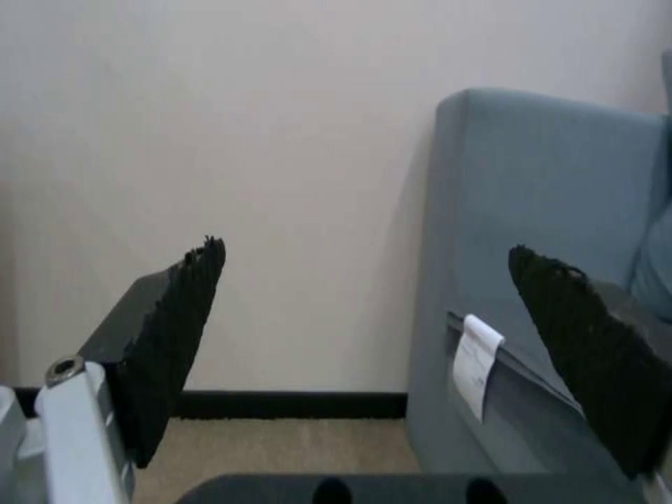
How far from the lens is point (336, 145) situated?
725 mm

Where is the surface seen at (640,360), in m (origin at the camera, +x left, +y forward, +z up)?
(-0.068, 0.075, -0.018)

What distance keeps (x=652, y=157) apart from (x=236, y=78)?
81.5cm

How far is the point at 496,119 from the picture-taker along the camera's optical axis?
616mm

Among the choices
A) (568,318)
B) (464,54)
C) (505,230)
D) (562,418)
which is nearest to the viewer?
(568,318)

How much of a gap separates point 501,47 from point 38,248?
1007 mm

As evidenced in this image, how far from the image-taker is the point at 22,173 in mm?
638

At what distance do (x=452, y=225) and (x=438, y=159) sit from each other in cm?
13.1

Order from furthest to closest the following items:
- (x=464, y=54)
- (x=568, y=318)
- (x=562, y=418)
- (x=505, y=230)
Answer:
1. (x=464, y=54)
2. (x=505, y=230)
3. (x=562, y=418)
4. (x=568, y=318)

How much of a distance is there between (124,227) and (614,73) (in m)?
1.123

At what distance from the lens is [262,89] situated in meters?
0.688

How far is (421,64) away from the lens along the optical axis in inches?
28.68

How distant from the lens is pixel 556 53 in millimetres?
770

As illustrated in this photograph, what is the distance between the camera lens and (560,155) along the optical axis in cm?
63.0

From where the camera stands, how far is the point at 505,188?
0.619 metres

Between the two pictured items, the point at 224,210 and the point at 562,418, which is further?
the point at 224,210

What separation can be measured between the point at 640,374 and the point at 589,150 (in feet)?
2.338

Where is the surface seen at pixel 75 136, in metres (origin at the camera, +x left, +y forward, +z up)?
(0.499, 0.645, 0.168)

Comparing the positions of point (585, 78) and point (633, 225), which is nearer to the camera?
point (633, 225)

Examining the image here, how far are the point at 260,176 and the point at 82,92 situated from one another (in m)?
0.346

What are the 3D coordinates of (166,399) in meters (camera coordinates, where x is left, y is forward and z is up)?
(0.042, 0.083, -0.027)

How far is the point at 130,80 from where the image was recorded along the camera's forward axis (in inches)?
25.55

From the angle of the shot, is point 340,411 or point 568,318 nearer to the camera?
point 568,318
